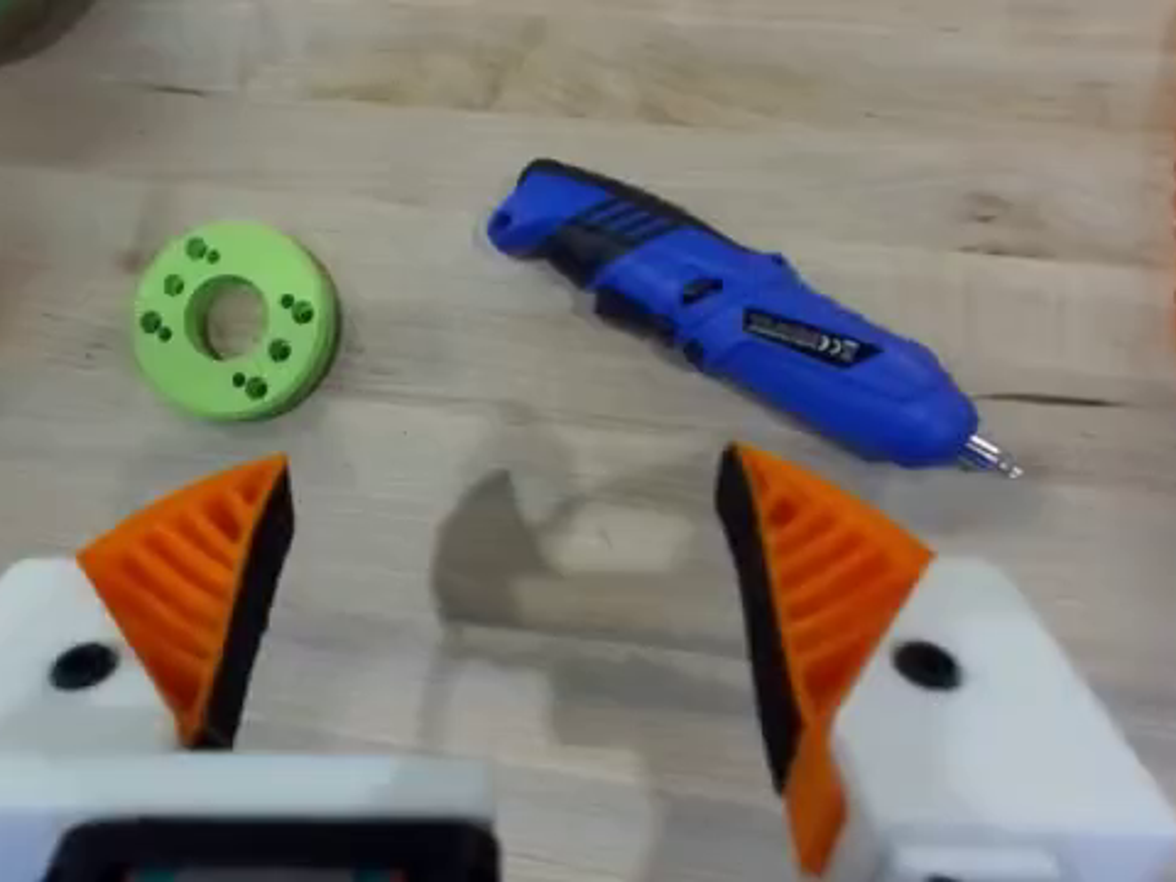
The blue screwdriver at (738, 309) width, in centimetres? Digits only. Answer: 4.9
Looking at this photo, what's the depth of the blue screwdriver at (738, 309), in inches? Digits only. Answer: 13.5
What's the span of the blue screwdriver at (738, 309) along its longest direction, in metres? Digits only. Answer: 0.234
